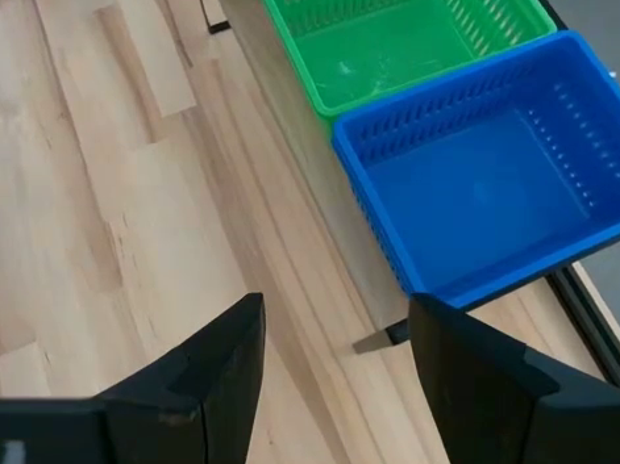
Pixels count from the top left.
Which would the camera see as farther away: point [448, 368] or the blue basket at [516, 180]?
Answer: The blue basket at [516, 180].
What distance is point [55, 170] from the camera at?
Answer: 45.4 cm.
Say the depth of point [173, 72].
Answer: 49.2 cm.
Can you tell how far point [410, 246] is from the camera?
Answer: 26.6 cm.
